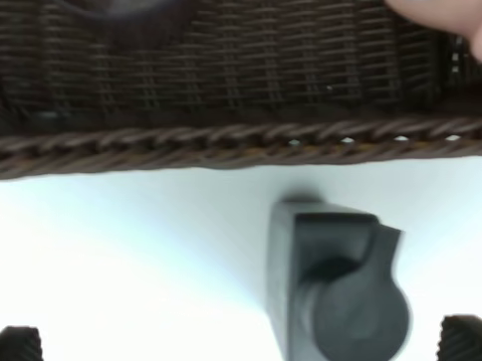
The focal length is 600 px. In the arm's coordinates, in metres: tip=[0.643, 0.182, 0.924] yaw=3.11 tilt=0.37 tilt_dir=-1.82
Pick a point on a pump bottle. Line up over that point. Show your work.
Pump bottle: pixel (339, 290)
Where the gripper would land: (202, 232)
Error right in the image ≈ 0.037 m
Error up in the image ≈ -0.004 m
Image right, in the arm's axes = (cos(yaw), sin(yaw)) = (cos(3.11), sin(3.11)) = (-1.000, 0.032)
Image up, in the arm's axes = (-sin(yaw), cos(yaw)) = (-0.032, -1.000)
Move = error right × image right + error up × image up = 0.037 × (-1.000, 0.032) + (-0.004) × (-0.032, -1.000) = (-0.037, 0.005) m
Target = tip + move = (0.643, 0.182) + (-0.037, 0.005) = (0.606, 0.187) m
Distance to move = √((-0.037)² + 0.005²) = 0.037 m
Lined up before the move (within 0.02 m)? 0.037 ≥ 0.02, so no
